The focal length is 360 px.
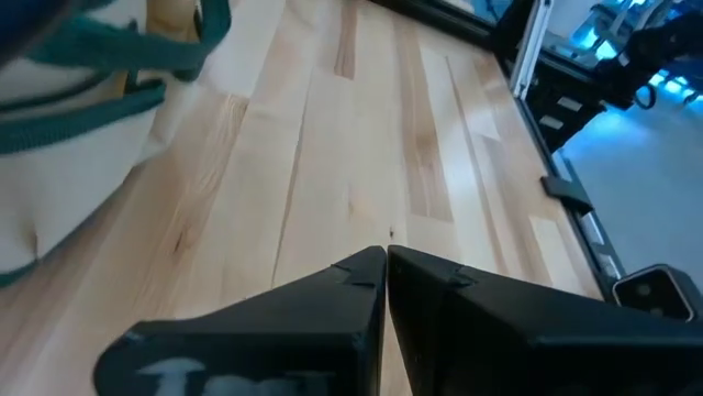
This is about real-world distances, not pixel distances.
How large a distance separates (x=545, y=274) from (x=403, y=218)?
12.9 cm

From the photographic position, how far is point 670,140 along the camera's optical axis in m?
3.251

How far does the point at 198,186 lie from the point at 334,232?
0.296ft

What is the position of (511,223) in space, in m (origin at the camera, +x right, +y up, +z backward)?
(0.138, -0.019, -0.312)

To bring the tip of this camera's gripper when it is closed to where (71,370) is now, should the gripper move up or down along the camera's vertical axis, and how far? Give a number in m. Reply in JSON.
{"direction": "down", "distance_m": 0.050}

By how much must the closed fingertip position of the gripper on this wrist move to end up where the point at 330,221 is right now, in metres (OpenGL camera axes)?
(-0.026, 0.006, -0.131)

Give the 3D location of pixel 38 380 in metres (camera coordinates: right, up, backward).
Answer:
(-0.125, -0.071, -0.140)

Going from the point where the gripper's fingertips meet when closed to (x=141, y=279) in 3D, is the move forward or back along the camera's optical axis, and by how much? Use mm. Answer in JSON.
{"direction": "forward", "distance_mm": 66}

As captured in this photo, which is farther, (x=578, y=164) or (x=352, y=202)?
(x=578, y=164)

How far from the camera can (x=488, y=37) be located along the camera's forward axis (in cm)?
53.9

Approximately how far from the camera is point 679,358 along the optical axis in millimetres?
35

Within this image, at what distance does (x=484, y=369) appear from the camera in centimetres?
4.4

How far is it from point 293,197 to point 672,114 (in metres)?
4.975

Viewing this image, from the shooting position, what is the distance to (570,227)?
34.4 cm

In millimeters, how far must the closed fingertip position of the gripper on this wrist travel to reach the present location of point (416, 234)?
158

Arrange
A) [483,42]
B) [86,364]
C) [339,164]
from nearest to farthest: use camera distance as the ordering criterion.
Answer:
[86,364]
[339,164]
[483,42]

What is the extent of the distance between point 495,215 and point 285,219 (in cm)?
18.8

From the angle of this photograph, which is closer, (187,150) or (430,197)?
(187,150)

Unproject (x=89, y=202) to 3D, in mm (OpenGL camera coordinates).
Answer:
(-123, -1, -164)

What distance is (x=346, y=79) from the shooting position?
35.4 cm

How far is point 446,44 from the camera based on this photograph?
504 mm

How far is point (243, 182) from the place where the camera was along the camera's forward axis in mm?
234

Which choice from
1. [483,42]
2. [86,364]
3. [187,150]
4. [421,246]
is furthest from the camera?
[483,42]

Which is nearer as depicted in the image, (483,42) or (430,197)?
(430,197)

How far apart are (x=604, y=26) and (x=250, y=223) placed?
420.5cm

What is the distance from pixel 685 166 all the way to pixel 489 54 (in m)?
3.572

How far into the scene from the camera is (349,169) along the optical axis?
27.8 centimetres
